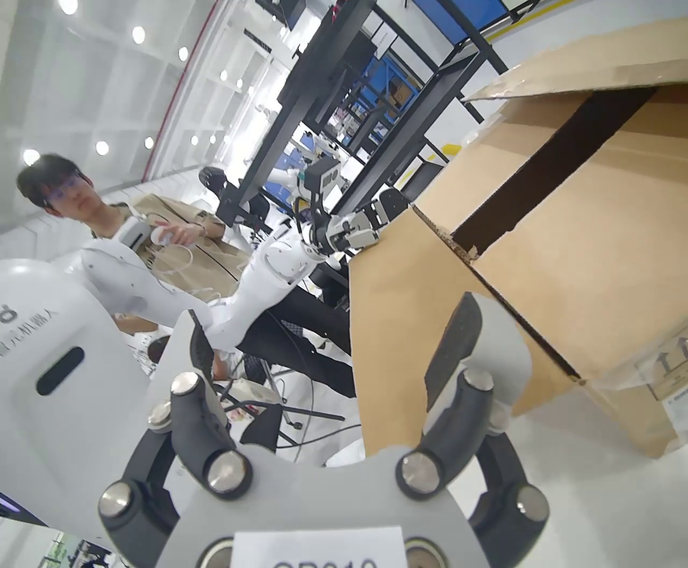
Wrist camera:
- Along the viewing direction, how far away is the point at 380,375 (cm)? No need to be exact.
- About 21cm.
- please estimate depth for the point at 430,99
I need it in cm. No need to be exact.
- About 79cm.
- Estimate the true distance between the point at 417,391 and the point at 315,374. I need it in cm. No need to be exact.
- About 100cm.
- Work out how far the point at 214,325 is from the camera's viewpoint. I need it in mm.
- About 663mm.
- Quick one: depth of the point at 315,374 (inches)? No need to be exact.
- About 44in.
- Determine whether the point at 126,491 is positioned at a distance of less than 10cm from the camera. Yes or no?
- Yes.
